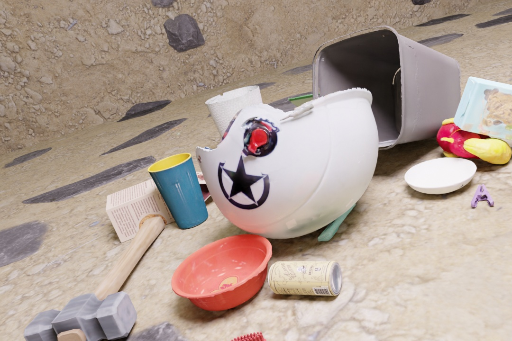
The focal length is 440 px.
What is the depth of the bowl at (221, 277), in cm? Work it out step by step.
Edge pixels: (173, 291), (271, 245)
Actual size ≈ 13.6 cm
Apparent size = √((271 − 173)² + (291 − 245)²) = 108 px
Distance = focal length × actual size ÷ apparent size = 440 × 13.6 ÷ 108 = 55.4 cm
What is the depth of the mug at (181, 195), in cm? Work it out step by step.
Edge pixels: (167, 157), (191, 228)
Actual size ≈ 13.5 cm
Apparent size = √((191 − 167)² + (228 − 157)²) = 75 px
Distance = focal length × actual size ÷ apparent size = 440 × 13.5 ÷ 75 = 79.2 cm
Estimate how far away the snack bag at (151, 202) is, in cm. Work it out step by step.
Edge pixels: (110, 220), (205, 182)
Actual size ≈ 20.3 cm
Apparent size = √((205 − 110)² + (220 − 182)²) = 102 px
Distance = focal length × actual size ÷ apparent size = 440 × 20.3 ÷ 102 = 87.6 cm
